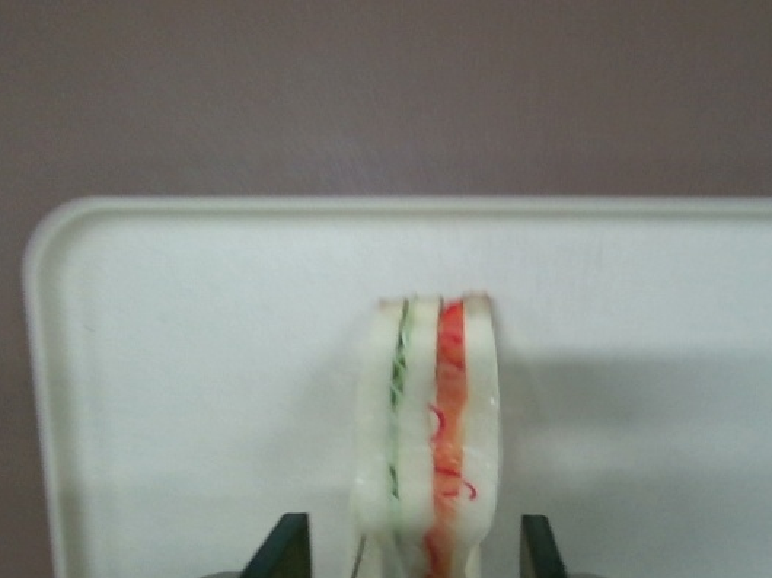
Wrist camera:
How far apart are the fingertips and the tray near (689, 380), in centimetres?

approximately 14.2 cm

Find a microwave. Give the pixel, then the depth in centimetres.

can't see any microwave

